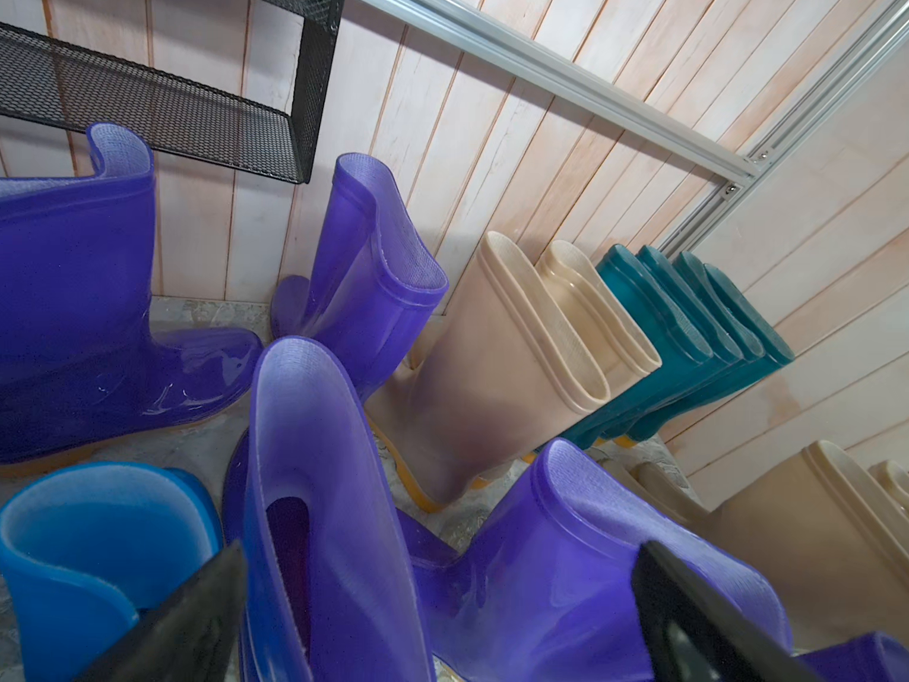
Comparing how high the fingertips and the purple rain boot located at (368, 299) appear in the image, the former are lower.
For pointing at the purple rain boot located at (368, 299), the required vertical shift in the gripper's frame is down.
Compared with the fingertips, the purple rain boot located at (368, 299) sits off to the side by 51 millimeters left.
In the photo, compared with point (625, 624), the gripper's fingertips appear higher.
